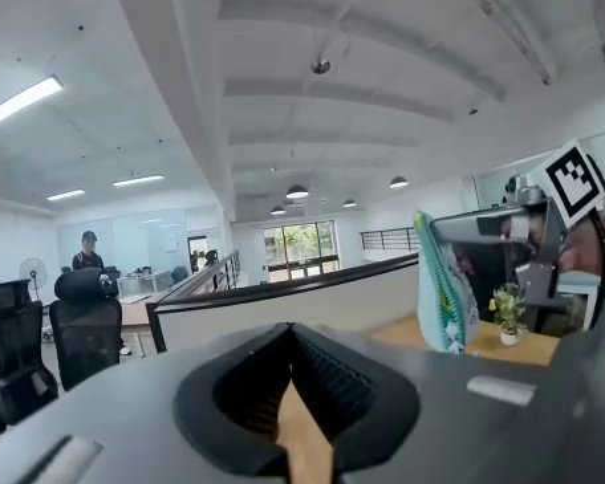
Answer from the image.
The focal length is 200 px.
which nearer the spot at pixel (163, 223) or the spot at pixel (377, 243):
The spot at pixel (163, 223).
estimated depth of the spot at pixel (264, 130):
408cm.
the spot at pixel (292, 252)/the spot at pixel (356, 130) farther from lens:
The spot at pixel (292, 252).
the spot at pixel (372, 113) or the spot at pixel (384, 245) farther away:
The spot at pixel (384, 245).
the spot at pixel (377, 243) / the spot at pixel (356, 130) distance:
460cm.
